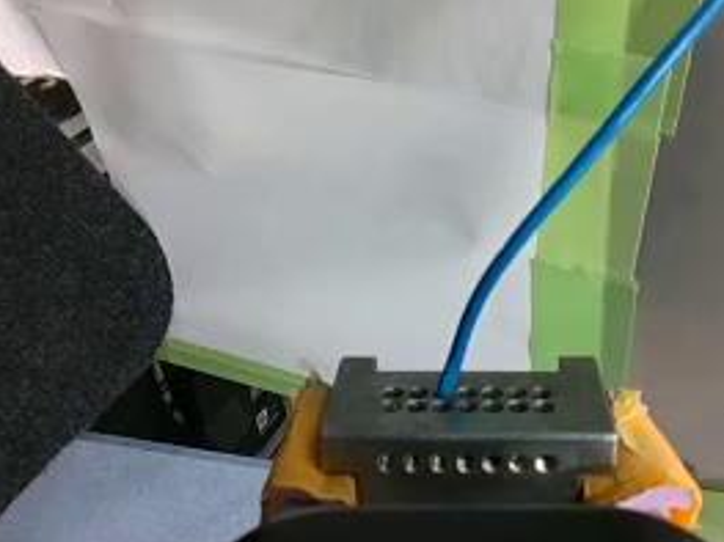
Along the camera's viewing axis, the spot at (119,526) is 50.4 cm out.
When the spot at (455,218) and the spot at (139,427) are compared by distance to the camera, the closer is the spot at (455,218).
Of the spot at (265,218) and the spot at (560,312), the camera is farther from the spot at (265,218).
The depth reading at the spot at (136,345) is 47.2 cm.
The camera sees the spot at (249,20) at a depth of 34.1 cm.
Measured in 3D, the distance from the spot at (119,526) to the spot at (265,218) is 22.4 cm.
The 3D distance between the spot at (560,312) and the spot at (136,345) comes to 24.5 cm.
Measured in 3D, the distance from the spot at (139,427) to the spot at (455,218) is 63.1 cm.
